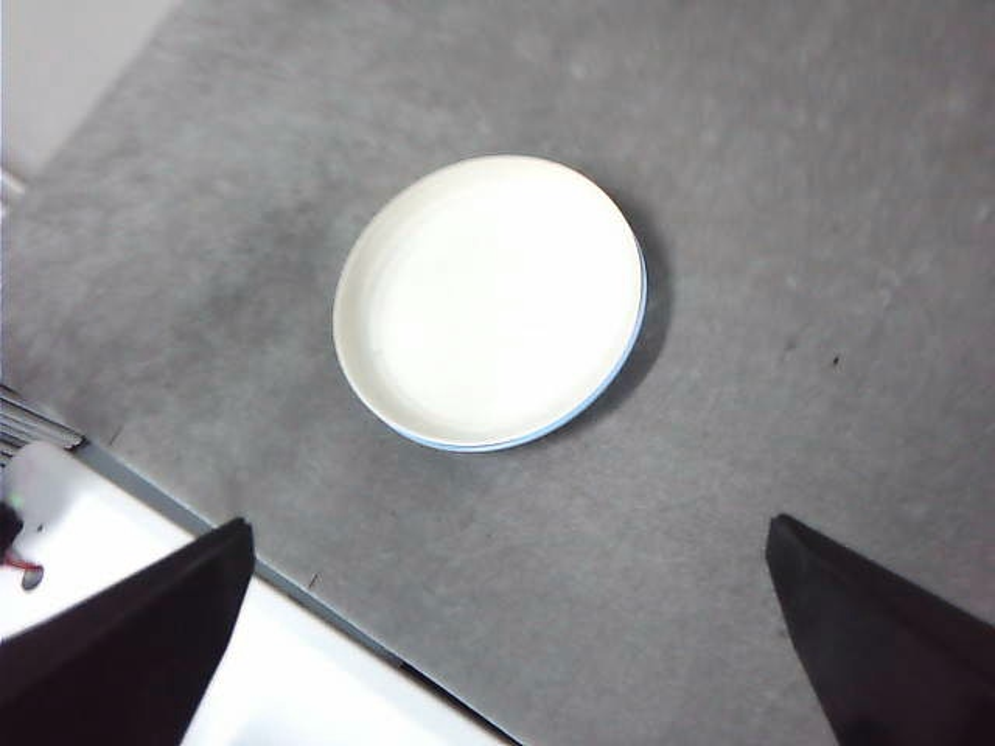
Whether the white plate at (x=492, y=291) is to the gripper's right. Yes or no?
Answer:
No
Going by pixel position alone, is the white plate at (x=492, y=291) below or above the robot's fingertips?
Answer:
Above
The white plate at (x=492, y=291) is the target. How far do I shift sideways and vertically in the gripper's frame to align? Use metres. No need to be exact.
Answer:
0.01 metres left, then 0.05 metres down
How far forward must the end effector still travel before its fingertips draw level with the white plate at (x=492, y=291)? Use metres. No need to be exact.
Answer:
0.35 metres
